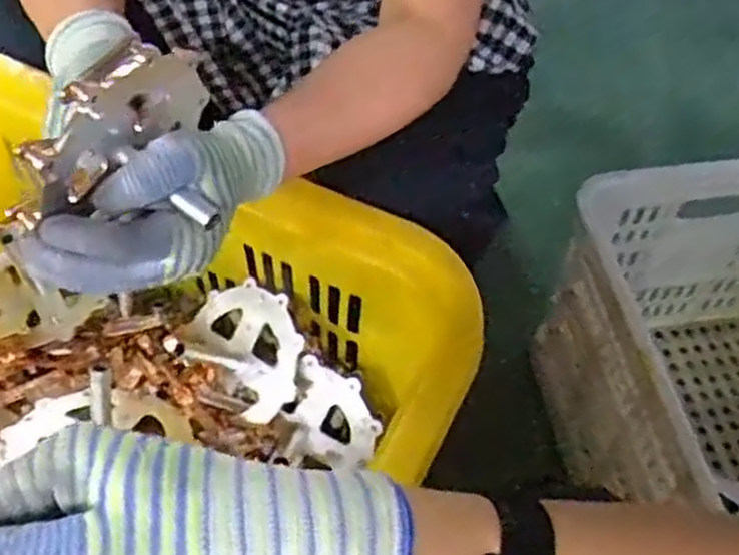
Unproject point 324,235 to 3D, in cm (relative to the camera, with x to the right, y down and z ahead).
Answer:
(-3.4, -3.2, 58.9)

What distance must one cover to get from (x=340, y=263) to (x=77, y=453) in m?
0.355

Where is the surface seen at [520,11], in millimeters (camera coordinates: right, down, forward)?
(134, -236, 688)

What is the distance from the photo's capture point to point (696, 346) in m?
0.903

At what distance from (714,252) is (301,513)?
71.1 cm

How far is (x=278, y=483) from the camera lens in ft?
0.882

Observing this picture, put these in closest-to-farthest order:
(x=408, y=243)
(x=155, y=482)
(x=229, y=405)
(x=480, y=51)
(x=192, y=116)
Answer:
(x=155, y=482) → (x=192, y=116) → (x=408, y=243) → (x=229, y=405) → (x=480, y=51)

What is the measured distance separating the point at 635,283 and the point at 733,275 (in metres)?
0.119

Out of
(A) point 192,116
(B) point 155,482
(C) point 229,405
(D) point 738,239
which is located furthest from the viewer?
(D) point 738,239

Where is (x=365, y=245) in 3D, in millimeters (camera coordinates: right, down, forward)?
(-3, -23, 577)

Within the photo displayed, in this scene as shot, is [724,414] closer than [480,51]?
No

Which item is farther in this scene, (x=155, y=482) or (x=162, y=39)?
(x=162, y=39)

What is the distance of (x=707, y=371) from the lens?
0.890 m

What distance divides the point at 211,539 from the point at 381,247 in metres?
0.345

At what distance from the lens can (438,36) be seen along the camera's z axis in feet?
1.910

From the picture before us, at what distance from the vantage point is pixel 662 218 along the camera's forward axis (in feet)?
2.564

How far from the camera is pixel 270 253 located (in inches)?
24.83

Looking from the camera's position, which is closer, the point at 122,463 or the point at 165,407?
the point at 122,463

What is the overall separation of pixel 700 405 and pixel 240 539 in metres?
0.749

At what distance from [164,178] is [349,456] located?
0.319 metres

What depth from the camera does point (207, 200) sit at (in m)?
0.448

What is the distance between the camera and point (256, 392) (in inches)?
25.06

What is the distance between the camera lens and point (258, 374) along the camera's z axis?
63.5cm
